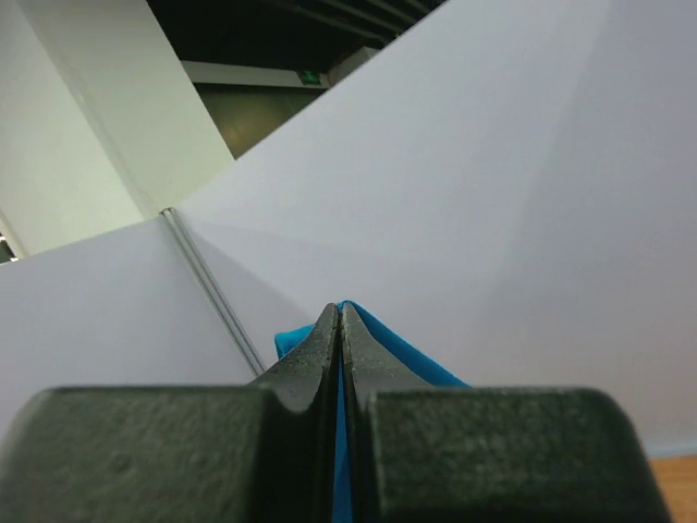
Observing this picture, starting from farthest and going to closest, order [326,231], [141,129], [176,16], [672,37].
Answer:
1. [176,16]
2. [141,129]
3. [326,231]
4. [672,37]

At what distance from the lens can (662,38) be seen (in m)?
0.623

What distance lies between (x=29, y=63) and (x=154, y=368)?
123.3 centimetres

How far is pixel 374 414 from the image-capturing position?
0.040 meters

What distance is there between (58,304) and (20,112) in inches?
44.10

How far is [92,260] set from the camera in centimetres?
96.5

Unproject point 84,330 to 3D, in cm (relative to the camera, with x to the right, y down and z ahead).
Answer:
(-55.8, 15.3, 89.8)

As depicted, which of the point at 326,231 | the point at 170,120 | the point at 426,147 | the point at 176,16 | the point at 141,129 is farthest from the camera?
the point at 176,16

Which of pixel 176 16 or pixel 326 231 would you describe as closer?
pixel 326 231

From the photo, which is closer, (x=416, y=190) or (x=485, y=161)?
(x=485, y=161)

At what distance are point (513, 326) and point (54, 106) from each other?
1.642m

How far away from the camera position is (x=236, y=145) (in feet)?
9.987

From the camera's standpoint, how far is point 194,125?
71.46 inches

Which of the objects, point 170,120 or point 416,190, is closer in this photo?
point 416,190

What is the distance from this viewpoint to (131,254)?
3.437 feet

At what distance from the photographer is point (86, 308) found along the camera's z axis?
0.919m

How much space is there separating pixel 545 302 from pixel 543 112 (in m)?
0.353

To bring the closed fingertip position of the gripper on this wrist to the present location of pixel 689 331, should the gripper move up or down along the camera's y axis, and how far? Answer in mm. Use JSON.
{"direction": "down", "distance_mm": 106}

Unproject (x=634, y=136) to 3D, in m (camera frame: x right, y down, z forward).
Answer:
(0.471, -0.199, 0.674)

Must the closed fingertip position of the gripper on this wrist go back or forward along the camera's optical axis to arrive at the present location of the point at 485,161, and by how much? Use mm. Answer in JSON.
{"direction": "forward", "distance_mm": 637}

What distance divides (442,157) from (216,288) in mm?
721

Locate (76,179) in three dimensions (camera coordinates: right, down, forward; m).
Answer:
(-0.984, -0.296, 1.538)

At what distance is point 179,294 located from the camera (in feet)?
3.658

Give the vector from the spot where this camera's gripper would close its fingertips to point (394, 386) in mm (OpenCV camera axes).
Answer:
(11, 4, -70)

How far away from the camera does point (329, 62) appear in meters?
3.940

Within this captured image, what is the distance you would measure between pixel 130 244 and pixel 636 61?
110.4 cm

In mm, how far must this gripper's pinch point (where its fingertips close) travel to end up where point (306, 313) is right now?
947
